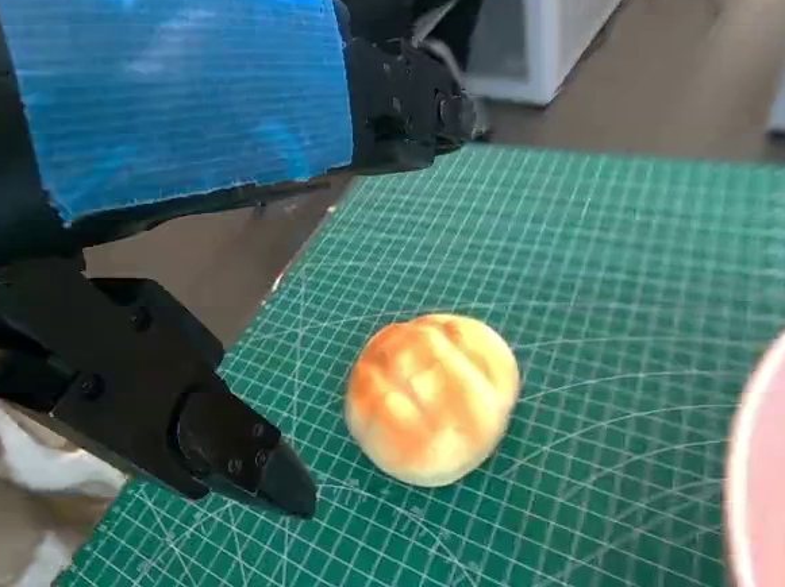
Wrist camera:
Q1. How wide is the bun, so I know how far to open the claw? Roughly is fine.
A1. approximately 7 cm

